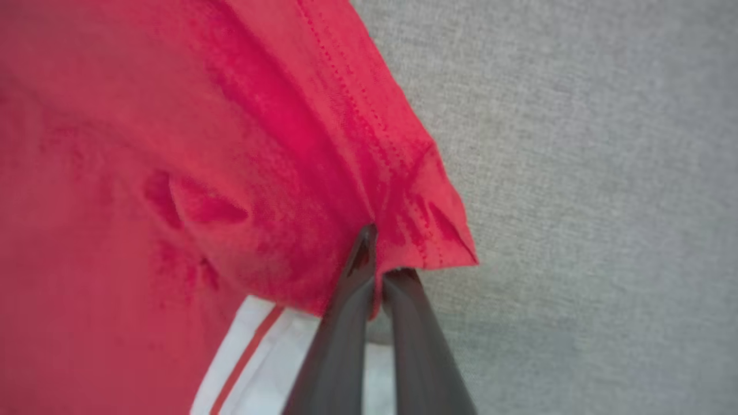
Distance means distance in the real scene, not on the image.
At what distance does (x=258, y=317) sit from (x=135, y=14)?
119 millimetres

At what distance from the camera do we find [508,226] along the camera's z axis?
0.105m

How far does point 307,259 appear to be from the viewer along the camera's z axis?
0.107 meters

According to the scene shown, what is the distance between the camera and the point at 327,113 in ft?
0.321

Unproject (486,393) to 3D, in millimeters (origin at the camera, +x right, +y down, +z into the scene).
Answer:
(48, 78, 115)

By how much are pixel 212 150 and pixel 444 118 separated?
3.34 inches

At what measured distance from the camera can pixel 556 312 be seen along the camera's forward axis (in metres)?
0.109

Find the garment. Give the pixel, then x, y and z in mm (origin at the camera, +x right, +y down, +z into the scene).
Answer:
(259,173), at (-40, -12, 104)

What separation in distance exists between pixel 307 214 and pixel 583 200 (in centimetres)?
10.3

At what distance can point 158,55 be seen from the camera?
0.326ft

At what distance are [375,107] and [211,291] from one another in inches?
3.70

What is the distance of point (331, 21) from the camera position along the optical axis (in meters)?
0.095

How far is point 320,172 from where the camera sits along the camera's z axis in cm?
10.3

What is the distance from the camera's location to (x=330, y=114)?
0.322 ft

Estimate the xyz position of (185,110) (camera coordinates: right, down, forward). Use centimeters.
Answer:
(-6.7, -3.5, 10.2)
